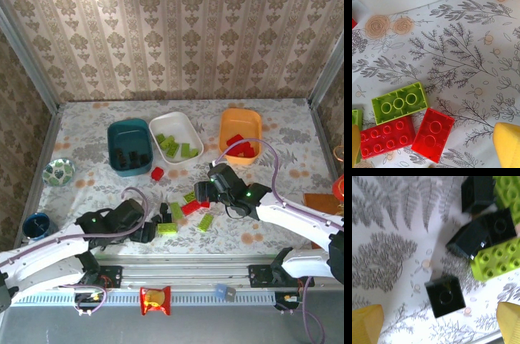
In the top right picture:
the upturned lime lego at (399, 102) left or right of hand: Left.
the upturned lime lego at (399, 102) approach-axis distance ahead of gripper: 9.2 cm.
